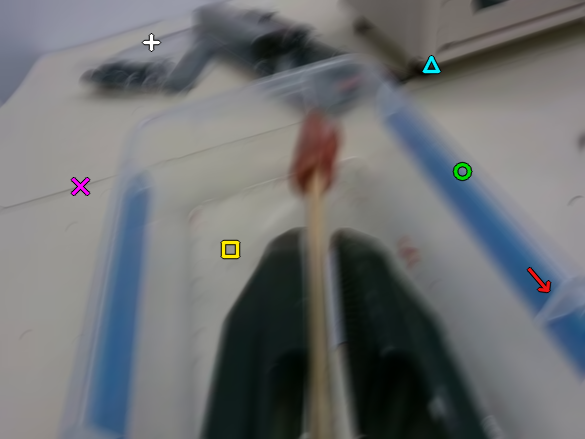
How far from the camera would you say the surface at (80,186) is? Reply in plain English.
The camera is 28.4 centimeters from the surface at (80,186).
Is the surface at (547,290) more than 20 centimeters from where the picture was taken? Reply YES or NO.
NO
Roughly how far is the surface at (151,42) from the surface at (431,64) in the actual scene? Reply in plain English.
I get 41.6 centimeters.
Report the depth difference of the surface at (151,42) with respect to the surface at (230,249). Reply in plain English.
The surface at (151,42) is farther by 30.1 centimeters.
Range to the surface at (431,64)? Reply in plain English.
Estimated at 25.4 centimeters.
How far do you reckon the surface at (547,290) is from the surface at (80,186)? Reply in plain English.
I'd say 30.7 centimeters.
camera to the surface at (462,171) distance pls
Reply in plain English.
Depth: 13.7 centimeters.
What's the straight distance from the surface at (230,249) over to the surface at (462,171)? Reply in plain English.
Somewhere around 12.5 centimeters.
